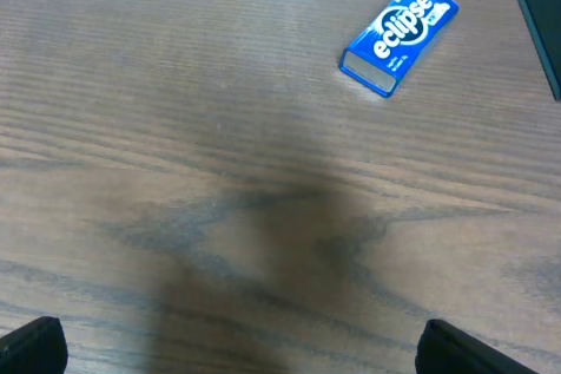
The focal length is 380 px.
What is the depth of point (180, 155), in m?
0.226
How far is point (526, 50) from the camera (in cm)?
25.5
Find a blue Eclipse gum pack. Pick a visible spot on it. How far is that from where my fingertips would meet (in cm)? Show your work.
Where the fingertips would meet: at (235, 339), depth ~ 9.5 cm
Blue Eclipse gum pack: at (378, 59), depth ~ 22.6 cm
Forward = object depth - fingertip depth = 22.6 - 9.5 = 13.1 cm
Right of the fingertips ~ 8.4 cm
Down from the fingertips ~ -11.9 cm
Straight-line distance = sqrt(forward**2 + right**2 + down**2) = sqrt(13.1**2 + 8.4**2 + (-11.9)**2) = 19.6 cm
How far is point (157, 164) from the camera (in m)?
0.224
